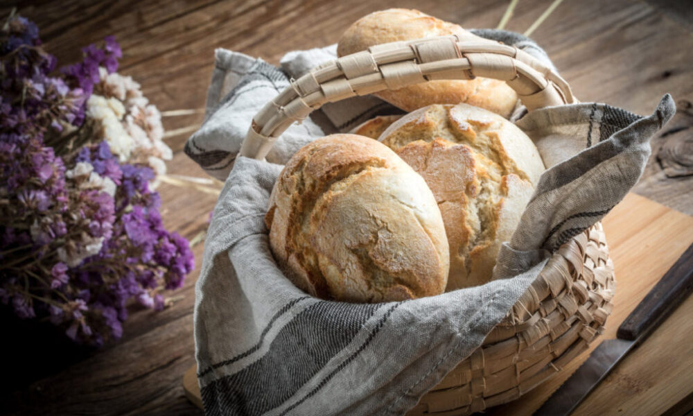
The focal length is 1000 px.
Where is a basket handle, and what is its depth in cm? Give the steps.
Pixel: (400, 75)
Endpoints: (253, 117), (544, 64)
Apparent span = √((544 − 253)² + (117 − 64)²) = 296 px
Real span ≈ 17.5 cm
Distance from the camera = focal length × real span ÷ apparent span = 1000 × 17.5 ÷ 296 = 59.1 cm
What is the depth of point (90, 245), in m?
0.70
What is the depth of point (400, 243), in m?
0.55
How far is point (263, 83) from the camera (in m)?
0.72
